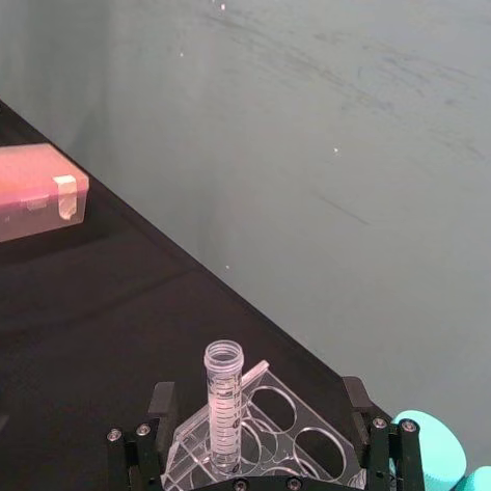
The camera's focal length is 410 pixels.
Say the depth of the test tube at (222, 397). Answer in a sentence. -> The test tube at (222, 397) sits about 7.6 inches away.
Grasp planning: width of the test tube at (222, 397)? Tell me briefly. -> 0.7 inches, roughly.
